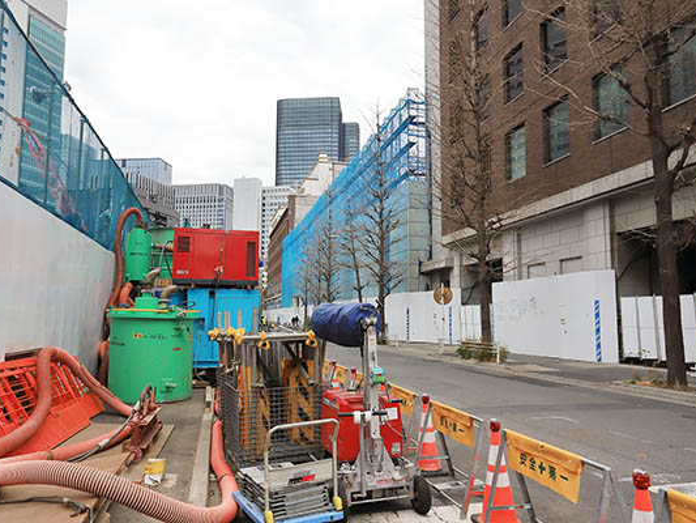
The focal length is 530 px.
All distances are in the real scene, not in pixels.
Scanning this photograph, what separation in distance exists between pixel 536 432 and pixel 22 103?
8942 mm

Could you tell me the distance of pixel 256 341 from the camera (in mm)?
5485

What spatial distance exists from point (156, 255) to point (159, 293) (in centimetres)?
156

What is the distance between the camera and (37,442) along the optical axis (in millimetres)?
5969

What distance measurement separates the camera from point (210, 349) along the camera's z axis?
489 inches

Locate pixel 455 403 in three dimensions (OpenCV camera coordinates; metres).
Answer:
(2.21, 2.93, 11.09)

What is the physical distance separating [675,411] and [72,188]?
12.7m

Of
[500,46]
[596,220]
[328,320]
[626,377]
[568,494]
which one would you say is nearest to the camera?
[568,494]

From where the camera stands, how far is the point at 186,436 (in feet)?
25.1

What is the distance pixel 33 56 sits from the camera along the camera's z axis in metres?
7.48

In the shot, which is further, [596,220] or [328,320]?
[596,220]

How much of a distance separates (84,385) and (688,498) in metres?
8.55

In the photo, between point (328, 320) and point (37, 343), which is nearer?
point (328, 320)

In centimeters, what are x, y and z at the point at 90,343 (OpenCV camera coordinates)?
(-543, 172, 1113)

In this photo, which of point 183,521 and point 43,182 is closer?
point 183,521

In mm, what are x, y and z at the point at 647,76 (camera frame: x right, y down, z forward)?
(7640, -4725, 13867)

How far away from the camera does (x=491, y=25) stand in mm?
29921

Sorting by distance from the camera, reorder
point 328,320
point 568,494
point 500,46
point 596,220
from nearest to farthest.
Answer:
1. point 568,494
2. point 328,320
3. point 596,220
4. point 500,46

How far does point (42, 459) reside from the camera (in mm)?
4700

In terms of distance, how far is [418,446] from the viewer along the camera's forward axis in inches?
250

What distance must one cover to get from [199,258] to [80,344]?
9.97 feet

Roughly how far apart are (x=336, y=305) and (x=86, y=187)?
8346 mm

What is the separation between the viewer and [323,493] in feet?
15.1
